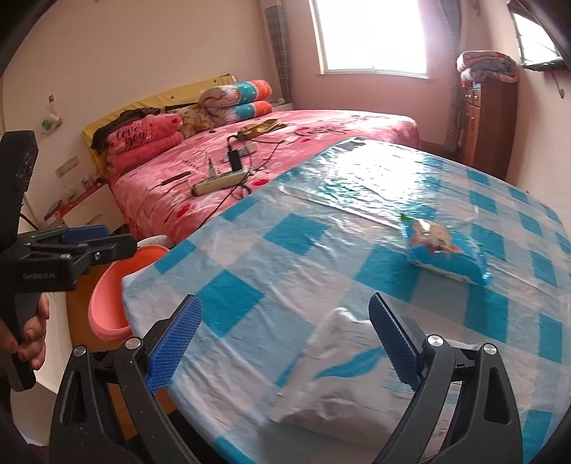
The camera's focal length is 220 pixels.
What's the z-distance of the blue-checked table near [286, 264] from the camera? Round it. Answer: 21 cm
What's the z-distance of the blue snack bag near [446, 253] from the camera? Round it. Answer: 15 cm
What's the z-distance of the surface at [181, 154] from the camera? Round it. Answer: 126 cm
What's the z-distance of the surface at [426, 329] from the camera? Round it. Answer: 14 cm
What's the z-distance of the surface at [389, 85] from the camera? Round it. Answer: 193 cm
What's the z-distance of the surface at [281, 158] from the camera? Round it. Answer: 75 cm
